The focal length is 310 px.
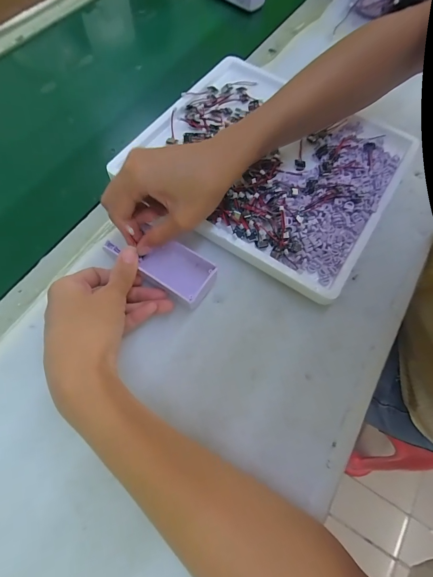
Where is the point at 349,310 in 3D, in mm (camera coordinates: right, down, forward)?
(126, 21, 289)

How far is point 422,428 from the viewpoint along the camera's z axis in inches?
15.71

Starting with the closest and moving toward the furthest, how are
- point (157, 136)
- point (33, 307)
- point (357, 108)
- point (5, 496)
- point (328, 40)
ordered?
point (5, 496), point (33, 307), point (357, 108), point (157, 136), point (328, 40)

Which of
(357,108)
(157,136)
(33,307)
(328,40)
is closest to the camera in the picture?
(33,307)

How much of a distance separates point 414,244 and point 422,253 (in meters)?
0.013

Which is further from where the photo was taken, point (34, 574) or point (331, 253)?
point (331, 253)

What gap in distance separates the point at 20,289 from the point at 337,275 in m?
0.304

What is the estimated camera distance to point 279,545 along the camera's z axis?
0.176 m

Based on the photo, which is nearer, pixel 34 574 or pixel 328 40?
pixel 34 574

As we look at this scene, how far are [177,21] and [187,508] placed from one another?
661mm

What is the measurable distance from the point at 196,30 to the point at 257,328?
504 millimetres

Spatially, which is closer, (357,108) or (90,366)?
(90,366)

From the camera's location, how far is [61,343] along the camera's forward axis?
0.192m

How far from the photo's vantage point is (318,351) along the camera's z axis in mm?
274

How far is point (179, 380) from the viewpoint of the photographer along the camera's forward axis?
0.844 feet

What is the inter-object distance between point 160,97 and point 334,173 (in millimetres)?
330

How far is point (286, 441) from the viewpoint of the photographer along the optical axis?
0.246 meters

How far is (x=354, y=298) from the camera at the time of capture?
295 millimetres

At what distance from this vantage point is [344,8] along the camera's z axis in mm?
495

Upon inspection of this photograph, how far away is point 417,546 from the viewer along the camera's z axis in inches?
31.20

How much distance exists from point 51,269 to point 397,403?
0.464 m

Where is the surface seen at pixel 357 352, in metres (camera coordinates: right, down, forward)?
(0.126, 0.058, 0.274)

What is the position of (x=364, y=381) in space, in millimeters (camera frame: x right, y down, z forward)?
(128, 80, 265)
